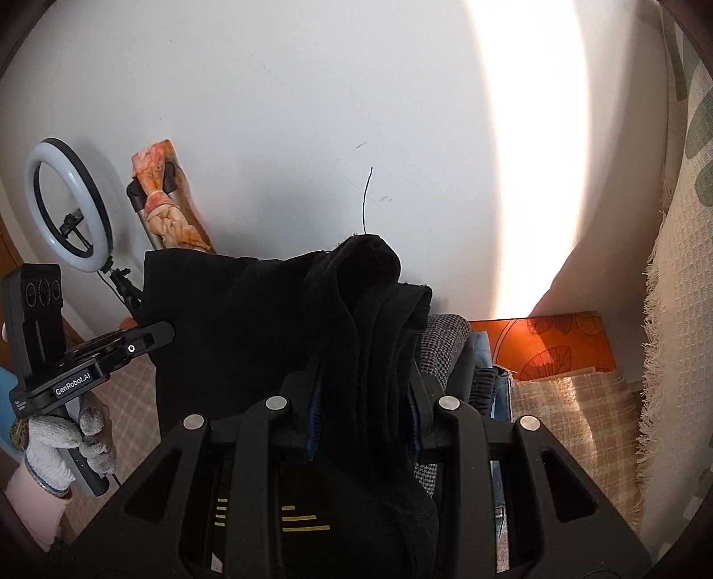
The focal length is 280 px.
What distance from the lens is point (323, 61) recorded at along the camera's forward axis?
16.3cm

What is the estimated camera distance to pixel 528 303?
29.1cm

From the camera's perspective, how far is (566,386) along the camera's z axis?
8.62 inches

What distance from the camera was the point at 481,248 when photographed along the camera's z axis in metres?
0.26

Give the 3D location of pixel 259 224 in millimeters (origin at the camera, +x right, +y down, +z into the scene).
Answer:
(-111, -65, 293)

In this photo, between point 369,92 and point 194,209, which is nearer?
point 369,92

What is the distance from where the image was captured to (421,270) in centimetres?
29.2

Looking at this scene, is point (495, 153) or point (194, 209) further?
point (194, 209)

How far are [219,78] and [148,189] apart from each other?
137 millimetres

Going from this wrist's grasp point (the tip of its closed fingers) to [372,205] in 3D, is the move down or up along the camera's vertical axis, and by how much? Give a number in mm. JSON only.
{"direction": "up", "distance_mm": 108}

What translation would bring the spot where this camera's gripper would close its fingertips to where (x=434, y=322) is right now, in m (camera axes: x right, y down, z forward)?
(0.058, -0.005, 0.073)

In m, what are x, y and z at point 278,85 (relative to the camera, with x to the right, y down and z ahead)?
(-0.067, -0.165, 0.182)

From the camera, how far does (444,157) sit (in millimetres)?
203

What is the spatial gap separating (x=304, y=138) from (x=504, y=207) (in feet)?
0.62

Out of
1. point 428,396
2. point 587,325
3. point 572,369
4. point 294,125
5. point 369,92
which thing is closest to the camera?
point 428,396

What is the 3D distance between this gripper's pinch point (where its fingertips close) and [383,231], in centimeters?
16.5

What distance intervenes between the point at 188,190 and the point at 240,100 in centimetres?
13.7

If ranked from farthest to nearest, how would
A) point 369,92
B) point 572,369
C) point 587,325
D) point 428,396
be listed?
point 587,325 > point 572,369 > point 369,92 > point 428,396

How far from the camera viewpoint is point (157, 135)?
224 millimetres

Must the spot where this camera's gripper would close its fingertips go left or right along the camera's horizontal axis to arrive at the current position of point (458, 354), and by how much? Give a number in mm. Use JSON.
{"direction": "right", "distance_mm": 75}

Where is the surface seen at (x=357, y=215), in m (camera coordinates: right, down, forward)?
(0.000, -0.064, 0.261)

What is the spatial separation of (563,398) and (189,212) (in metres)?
0.48

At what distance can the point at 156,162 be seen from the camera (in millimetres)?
215

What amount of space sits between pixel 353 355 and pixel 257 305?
80mm

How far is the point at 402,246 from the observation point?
0.28 metres

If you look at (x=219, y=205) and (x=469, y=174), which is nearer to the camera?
(x=469, y=174)

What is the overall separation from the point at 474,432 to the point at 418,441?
0.02 meters
